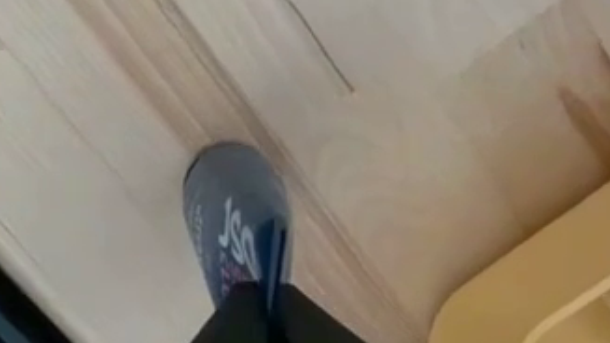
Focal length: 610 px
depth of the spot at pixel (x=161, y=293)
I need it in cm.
Approximately 19.2cm
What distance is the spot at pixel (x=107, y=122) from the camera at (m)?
Approximately 0.177m
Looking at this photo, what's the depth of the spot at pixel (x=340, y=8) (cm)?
Approximately 18.1cm
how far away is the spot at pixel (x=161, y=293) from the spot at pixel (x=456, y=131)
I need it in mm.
Approximately 106mm
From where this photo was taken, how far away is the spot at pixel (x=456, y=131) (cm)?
Approximately 19.5cm
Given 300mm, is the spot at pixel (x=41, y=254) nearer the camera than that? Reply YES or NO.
YES
